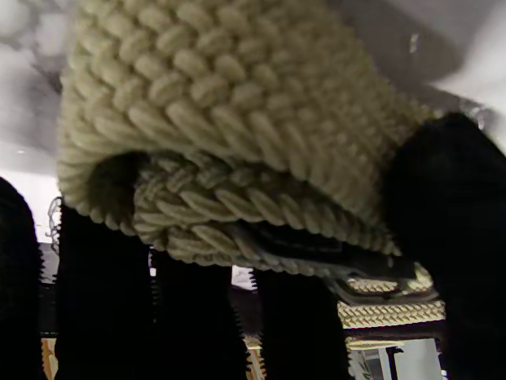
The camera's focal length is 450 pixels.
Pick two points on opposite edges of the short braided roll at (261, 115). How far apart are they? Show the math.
Physical size ≈ 5.6 cm
Opposite edges: (66, 70), (397, 147)
Size in pixels = √((397 − 66)² + (147 − 70)²) = 340 px
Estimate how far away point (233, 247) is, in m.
0.080
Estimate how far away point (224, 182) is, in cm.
7.0
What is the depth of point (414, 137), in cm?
7.4
